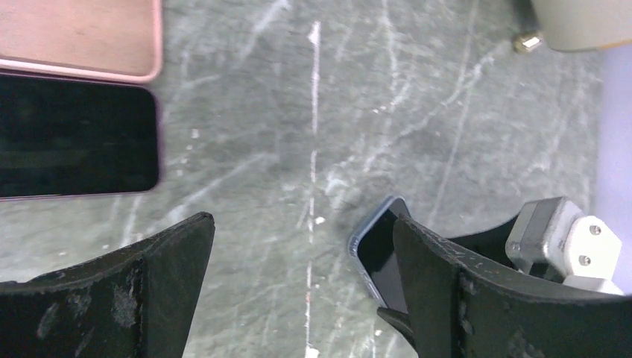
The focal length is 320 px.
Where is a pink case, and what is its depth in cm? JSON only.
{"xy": [82, 39], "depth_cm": 19.6}
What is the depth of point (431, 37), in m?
0.35
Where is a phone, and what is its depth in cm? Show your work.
Location: (80, 124)
Edge pixels: (79, 80), (79, 195)
Size in pixels = 195 − 80 = 115 px
Physical size ≈ 7.0 cm
Distance from the camera = focal length × physical size ÷ size in pixels = 320 × 7.0 ÷ 115 = 19.5 cm
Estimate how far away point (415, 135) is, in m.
0.35
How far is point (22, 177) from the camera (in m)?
0.18
